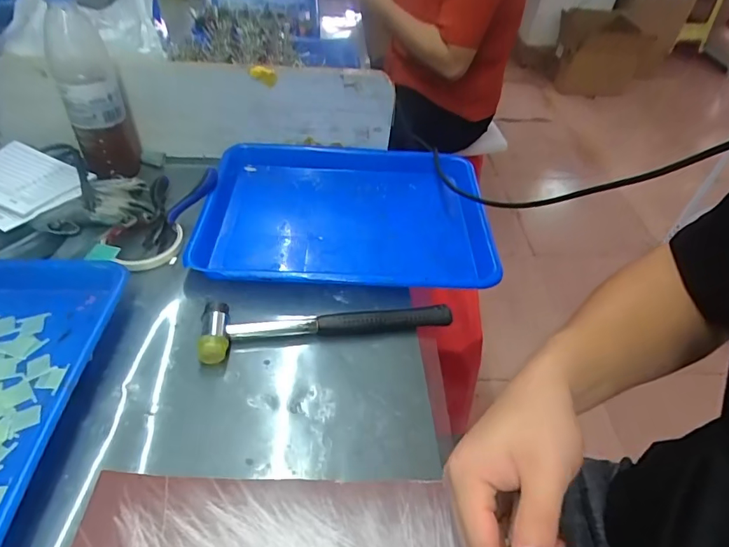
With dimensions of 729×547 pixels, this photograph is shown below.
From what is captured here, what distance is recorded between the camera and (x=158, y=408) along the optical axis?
397mm

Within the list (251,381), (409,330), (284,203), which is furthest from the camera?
(284,203)

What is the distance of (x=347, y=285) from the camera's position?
1.604 ft

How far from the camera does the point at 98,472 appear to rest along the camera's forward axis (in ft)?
1.134

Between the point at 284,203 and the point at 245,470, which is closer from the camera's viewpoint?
the point at 245,470

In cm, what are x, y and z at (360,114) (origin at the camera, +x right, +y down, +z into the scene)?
(-0.5, -20.4, 60.6)

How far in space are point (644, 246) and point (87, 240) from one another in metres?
1.635

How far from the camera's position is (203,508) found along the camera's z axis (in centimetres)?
34.3

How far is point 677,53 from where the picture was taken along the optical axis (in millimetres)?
2201

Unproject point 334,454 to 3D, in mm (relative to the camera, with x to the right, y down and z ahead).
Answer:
(-24, 146, 379)

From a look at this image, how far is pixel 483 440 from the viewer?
0.958ft

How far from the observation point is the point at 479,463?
11.09 inches

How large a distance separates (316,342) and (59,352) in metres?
0.225

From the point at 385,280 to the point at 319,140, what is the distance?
0.263m

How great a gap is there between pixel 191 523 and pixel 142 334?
0.593ft

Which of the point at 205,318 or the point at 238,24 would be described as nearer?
the point at 205,318

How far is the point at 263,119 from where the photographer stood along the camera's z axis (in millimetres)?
628

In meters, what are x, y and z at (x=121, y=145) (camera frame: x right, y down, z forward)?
(-0.303, -0.159, 0.587)

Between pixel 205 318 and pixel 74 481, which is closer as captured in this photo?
pixel 74 481

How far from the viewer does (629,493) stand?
0.433 m

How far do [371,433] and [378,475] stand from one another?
35 mm

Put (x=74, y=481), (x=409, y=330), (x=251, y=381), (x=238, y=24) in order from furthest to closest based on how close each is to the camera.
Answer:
(x=238, y=24), (x=409, y=330), (x=251, y=381), (x=74, y=481)

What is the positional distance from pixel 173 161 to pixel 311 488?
474 millimetres
